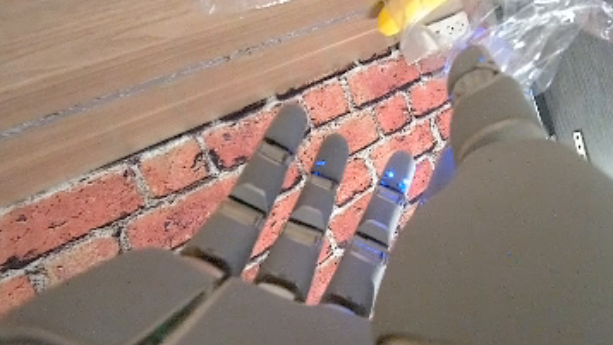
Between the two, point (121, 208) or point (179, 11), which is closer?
point (179, 11)

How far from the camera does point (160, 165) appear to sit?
0.610 meters

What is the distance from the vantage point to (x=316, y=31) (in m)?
0.445

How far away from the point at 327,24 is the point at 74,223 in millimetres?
411

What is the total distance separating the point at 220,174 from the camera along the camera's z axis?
640 mm

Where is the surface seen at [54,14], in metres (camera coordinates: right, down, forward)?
(-0.115, -0.067, 0.211)

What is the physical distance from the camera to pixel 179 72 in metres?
0.367

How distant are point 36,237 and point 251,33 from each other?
39.9cm

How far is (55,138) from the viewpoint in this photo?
0.380 meters

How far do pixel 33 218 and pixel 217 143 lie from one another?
9.70 inches

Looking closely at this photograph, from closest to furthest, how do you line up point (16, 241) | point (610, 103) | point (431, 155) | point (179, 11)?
point (179, 11), point (16, 241), point (431, 155), point (610, 103)

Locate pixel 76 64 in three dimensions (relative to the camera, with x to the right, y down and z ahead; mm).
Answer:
(-136, -58, 268)

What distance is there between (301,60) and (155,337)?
0.504 metres

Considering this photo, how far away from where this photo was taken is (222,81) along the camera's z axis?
45.8cm

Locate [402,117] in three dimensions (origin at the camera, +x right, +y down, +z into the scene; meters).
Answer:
(0.209, -0.106, 0.802)

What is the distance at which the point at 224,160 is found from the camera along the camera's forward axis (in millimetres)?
645

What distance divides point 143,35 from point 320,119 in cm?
47.0

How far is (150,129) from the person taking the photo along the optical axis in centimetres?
50.8

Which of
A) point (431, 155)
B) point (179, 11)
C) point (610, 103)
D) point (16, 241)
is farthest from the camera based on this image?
point (610, 103)

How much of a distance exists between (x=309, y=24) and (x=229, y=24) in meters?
0.120

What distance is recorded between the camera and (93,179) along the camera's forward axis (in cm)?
57.8

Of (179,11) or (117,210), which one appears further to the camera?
(117,210)
